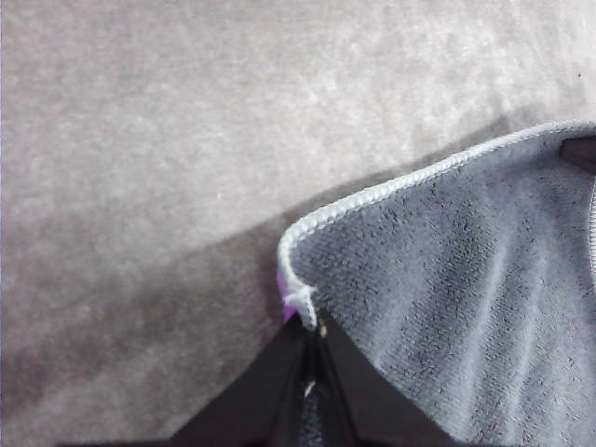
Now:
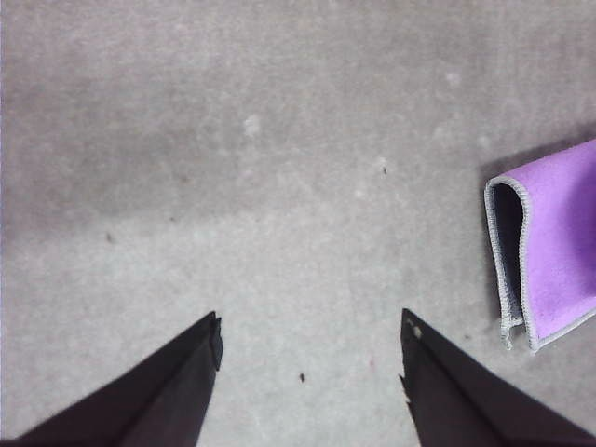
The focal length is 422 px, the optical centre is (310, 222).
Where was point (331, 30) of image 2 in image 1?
out of view
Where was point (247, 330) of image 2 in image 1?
out of view
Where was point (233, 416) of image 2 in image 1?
out of view
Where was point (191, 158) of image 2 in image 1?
out of view
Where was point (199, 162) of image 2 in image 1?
out of view
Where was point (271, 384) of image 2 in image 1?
out of view
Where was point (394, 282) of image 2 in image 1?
out of view
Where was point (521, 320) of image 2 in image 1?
out of view
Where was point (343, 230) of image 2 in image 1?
out of view
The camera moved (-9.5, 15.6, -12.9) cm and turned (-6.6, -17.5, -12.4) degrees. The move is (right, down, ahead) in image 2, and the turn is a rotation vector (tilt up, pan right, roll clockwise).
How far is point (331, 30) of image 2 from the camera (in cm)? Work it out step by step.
Match in image 1: out of view, so can't triangulate
Depth ≈ 22.9 cm
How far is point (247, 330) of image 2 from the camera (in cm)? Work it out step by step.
Match in image 1: out of view, so can't triangulate
Depth ≈ 22.6 cm
